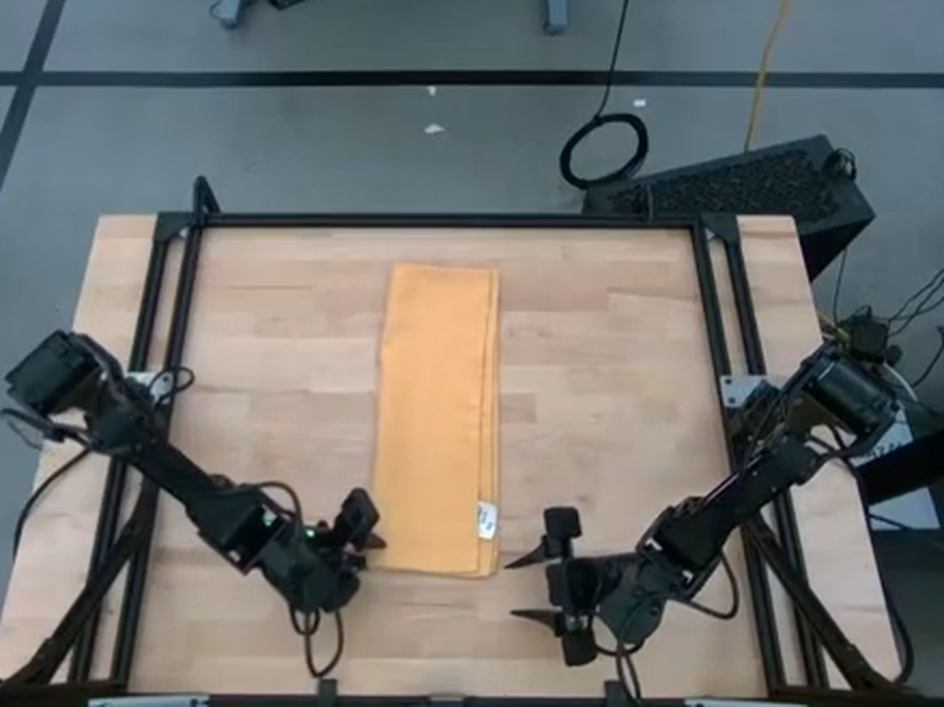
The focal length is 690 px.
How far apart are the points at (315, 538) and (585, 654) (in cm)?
35.4
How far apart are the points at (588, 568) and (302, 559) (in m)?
0.34
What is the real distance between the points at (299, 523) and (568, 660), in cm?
36.4
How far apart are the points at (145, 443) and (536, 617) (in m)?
0.52
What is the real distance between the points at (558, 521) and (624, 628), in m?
0.16
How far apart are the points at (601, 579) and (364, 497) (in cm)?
30.6
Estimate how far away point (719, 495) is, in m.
0.72
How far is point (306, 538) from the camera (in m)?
0.84
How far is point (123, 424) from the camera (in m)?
0.66
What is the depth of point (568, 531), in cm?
86.5
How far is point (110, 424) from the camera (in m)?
0.66
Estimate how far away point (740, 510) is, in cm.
71.5
